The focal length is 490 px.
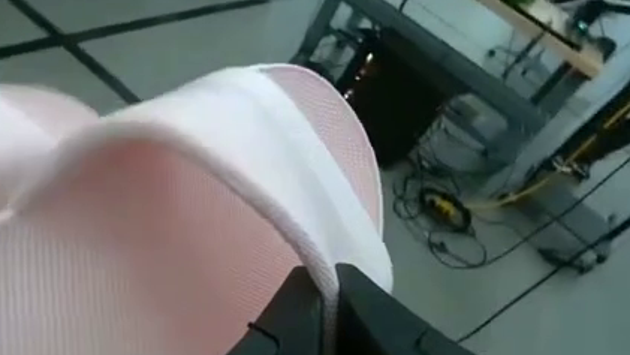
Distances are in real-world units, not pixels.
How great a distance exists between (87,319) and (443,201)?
234.5 centimetres

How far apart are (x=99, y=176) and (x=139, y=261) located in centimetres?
2.8

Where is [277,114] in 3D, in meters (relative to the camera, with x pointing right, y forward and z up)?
(-0.011, 0.140, 0.018)

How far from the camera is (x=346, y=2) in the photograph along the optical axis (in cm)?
246.8

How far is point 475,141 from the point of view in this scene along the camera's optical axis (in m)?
2.65

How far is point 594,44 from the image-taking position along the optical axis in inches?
89.95

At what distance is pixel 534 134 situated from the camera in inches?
93.36

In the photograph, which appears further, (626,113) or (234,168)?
(626,113)

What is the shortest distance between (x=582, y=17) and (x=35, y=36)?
2.42m

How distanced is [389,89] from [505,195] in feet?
2.94

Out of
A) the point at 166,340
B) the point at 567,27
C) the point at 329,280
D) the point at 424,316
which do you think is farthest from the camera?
the point at 567,27

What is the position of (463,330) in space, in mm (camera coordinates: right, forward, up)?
(557, 1851, -581)

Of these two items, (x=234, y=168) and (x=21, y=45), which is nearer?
(x=234, y=168)

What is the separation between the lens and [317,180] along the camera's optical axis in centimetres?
13.0

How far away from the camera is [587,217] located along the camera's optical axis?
2682 millimetres

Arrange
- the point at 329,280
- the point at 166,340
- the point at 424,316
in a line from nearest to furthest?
the point at 329,280, the point at 166,340, the point at 424,316

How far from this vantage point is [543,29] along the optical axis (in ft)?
6.89

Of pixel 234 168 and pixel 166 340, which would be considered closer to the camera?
pixel 234 168

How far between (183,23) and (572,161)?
212.1 centimetres

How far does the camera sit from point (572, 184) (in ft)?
9.15

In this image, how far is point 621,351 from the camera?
7.224ft

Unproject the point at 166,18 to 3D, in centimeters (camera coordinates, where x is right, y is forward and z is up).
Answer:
(-77.4, 249.6, 82.1)

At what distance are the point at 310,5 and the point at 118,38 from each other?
65.52 inches
